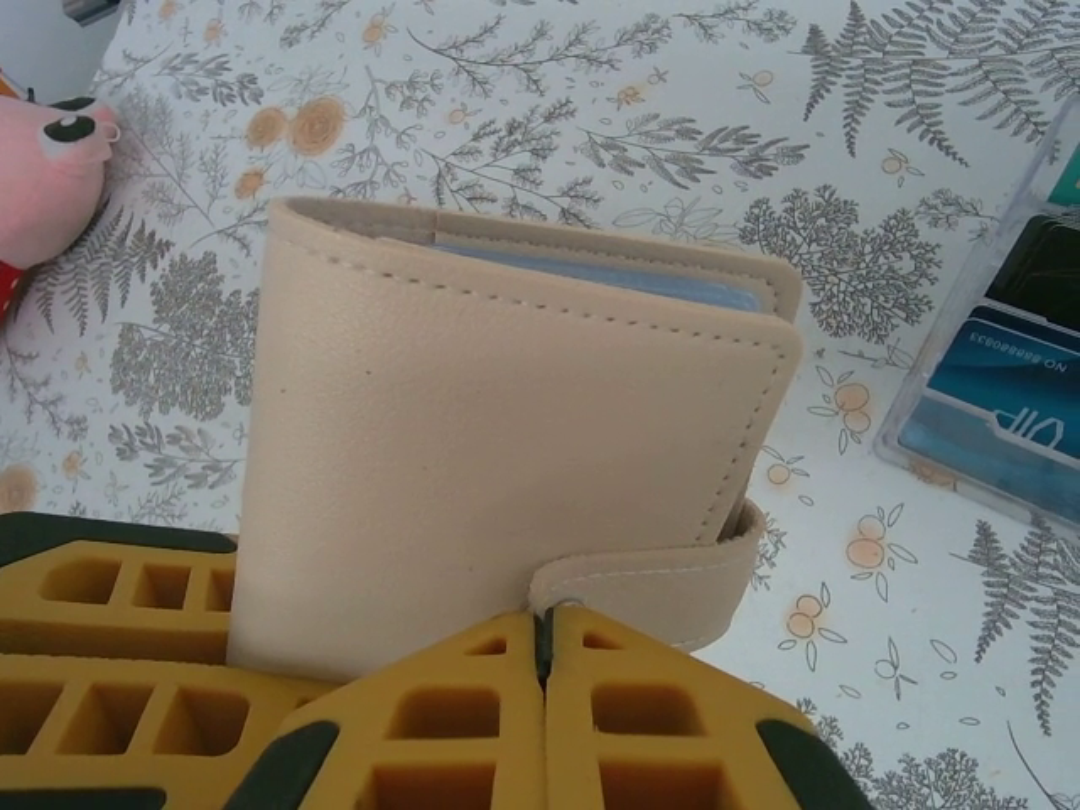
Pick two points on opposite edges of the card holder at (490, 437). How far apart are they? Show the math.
Physical size ~ 6.7 cm
Opposite edges: (250, 431), (747, 475)
Apparent size = sqrt((747 - 250)**2 + (475 - 431)**2) = 499 px
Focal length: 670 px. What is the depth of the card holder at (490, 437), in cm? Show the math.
Distance = focal length * physical size / apparent size = 670 * 6.7 / 499 = 9.0 cm
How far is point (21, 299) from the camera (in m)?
0.47
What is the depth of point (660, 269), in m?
0.09
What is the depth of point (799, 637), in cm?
25.5
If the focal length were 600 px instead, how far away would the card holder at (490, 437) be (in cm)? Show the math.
Distance = focal length * physical size / apparent size = 600 * 6.7 / 499 = 8.1 cm
